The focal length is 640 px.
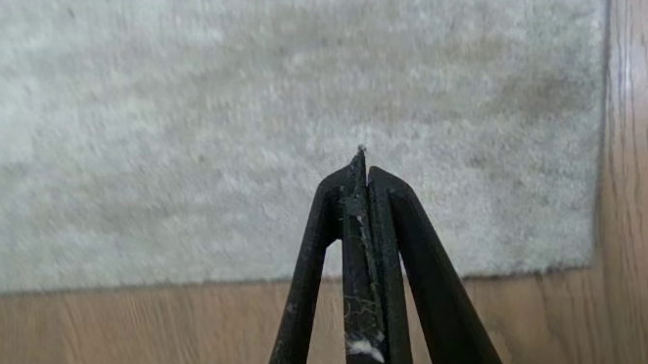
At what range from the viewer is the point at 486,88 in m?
0.52

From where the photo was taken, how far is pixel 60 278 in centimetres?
56.4

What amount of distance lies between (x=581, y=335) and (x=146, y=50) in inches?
17.86

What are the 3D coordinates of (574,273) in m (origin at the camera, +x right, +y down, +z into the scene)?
(0.219, 0.080, 0.557)

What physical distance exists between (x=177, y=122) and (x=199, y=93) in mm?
31

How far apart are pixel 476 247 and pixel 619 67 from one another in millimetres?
190

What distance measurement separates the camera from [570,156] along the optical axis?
525 mm

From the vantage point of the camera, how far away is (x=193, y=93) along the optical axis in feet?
1.77

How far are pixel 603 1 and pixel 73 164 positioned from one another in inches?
18.07

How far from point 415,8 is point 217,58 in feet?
0.55

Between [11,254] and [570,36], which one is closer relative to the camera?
[570,36]

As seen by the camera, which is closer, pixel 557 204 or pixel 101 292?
pixel 557 204

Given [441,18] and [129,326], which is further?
[129,326]

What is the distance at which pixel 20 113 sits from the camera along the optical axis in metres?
0.55

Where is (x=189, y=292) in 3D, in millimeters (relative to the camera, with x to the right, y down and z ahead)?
(-122, 99, 566)

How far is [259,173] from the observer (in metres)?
0.55

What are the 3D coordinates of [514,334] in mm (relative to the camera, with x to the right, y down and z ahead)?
(171, 137, 566)

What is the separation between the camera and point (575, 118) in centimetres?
52.2

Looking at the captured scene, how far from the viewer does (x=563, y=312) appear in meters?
0.56

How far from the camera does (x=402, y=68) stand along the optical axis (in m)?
0.53
